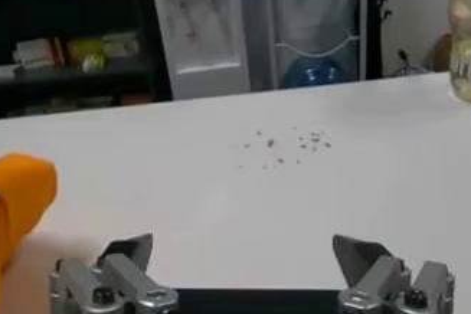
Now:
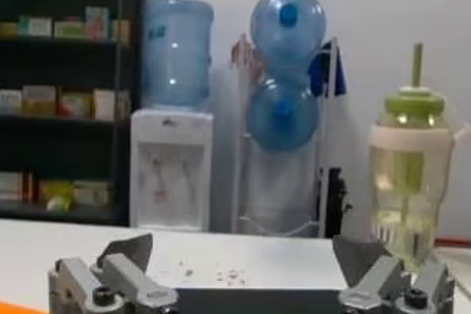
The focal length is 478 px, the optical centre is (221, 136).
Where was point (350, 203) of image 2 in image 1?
[390, 9]
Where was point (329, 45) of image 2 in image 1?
out of view
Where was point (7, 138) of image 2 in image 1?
[22, 5]
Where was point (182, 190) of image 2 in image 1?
[214, 27]
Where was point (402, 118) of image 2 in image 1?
out of view
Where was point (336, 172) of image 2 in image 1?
out of view
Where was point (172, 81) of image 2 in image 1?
out of view
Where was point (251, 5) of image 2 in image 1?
out of view
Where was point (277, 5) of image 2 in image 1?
out of view
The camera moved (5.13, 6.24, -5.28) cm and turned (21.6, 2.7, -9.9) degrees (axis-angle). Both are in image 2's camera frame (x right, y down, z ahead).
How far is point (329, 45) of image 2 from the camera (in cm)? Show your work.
Match in image 1: out of view, so can't triangulate
Depth by eye ≈ 170.0 cm
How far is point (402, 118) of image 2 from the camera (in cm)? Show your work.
Match in image 1: out of view, so can't triangulate
Depth by eye ≈ 61.0 cm
